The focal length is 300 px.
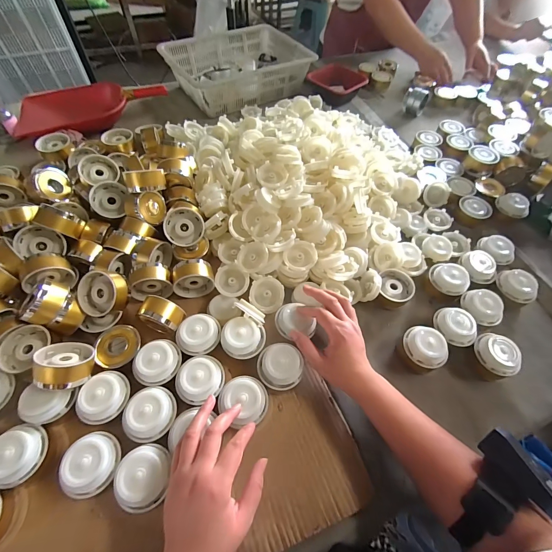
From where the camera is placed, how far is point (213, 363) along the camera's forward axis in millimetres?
414

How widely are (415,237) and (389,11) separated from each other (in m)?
0.816

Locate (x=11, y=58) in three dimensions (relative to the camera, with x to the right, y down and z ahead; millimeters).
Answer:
(-1458, -1202, 1651)

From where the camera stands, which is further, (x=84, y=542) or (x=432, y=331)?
(x=432, y=331)

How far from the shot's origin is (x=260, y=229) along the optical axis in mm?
538

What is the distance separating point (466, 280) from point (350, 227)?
0.715 ft

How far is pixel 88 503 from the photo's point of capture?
36.1 cm

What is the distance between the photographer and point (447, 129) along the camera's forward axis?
0.785 m

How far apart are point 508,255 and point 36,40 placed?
7.886 feet

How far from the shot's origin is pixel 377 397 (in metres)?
0.386

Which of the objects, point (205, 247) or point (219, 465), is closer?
point (219, 465)

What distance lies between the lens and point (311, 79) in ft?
2.867

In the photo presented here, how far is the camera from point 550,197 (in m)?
0.612

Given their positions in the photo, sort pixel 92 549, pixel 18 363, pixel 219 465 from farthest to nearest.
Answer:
pixel 18 363 > pixel 92 549 > pixel 219 465

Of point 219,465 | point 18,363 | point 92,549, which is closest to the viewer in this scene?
point 219,465

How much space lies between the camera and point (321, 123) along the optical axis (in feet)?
2.157

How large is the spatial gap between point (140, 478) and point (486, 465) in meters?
0.380

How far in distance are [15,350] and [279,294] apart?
0.389 m

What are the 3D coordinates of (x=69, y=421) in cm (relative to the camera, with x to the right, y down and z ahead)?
(-27.8, 19.6, 40.3)

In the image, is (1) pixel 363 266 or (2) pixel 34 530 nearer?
(2) pixel 34 530

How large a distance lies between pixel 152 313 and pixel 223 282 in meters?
0.125

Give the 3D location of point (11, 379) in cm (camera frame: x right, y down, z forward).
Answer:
(-35.4, 13.9, 40.1)

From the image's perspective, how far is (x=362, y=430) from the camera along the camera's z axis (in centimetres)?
41.9
